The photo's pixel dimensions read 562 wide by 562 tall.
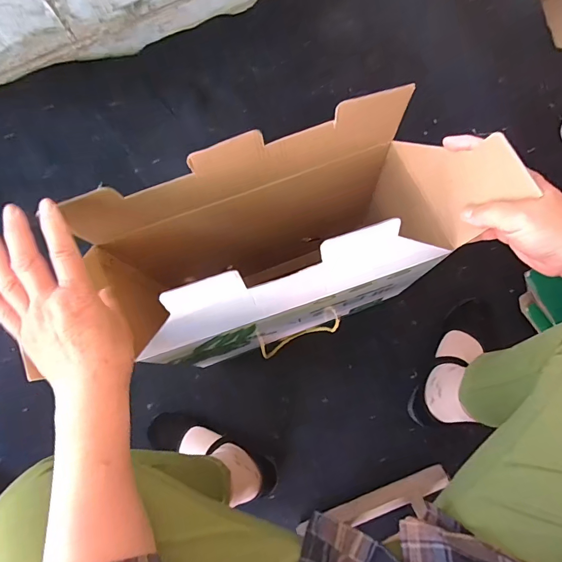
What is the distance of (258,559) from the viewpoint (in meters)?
0.372

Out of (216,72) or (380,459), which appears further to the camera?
(216,72)

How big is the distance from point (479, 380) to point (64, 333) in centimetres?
49.7

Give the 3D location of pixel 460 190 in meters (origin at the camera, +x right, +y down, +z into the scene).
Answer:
(0.170, -0.086, 0.370)

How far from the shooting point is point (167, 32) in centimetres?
84.0

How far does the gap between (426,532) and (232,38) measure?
37.22 inches

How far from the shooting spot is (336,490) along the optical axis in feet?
2.256

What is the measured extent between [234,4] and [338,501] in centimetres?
101.0

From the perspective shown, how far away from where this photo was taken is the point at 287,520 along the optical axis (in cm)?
68.2

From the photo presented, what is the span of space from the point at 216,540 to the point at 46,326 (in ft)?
0.808

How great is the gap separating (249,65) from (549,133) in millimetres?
615

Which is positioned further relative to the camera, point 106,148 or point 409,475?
point 106,148

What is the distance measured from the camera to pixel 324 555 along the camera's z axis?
40.9cm

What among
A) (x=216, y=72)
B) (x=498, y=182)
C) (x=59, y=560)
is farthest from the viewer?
(x=216, y=72)

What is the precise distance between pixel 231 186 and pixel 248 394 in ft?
1.506

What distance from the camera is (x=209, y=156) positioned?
35.5 centimetres

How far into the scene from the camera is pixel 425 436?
677 mm

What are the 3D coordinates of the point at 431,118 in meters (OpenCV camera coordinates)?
(0.310, -0.334, 0.805)

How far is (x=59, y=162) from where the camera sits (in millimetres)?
830

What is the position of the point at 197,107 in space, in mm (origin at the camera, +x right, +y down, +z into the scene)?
(-178, -371, 835)

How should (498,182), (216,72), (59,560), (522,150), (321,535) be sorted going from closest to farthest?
1. (59,560)
2. (498,182)
3. (321,535)
4. (522,150)
5. (216,72)

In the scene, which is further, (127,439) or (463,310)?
(463,310)

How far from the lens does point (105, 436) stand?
0.955 ft
